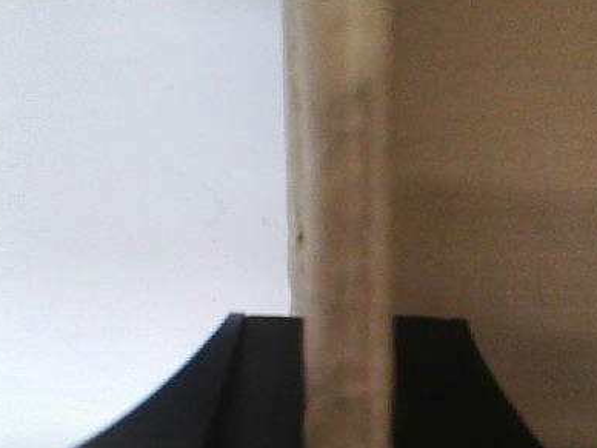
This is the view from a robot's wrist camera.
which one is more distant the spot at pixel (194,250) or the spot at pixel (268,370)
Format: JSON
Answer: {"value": "spot at pixel (194,250)"}
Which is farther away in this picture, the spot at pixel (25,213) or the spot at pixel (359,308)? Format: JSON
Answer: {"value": "spot at pixel (25,213)"}
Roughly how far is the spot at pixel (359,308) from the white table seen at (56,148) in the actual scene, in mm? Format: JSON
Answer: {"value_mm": 449}
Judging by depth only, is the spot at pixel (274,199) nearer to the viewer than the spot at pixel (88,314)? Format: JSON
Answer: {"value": false}
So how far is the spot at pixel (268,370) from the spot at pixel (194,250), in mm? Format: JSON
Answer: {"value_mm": 368}
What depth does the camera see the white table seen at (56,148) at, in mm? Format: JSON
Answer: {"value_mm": 488}
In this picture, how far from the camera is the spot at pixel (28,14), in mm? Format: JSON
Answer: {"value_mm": 560}
